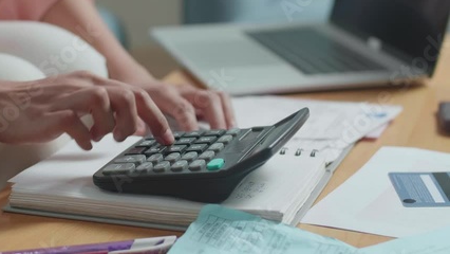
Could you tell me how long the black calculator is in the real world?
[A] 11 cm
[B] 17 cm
B
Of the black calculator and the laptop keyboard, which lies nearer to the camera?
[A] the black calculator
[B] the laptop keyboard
A
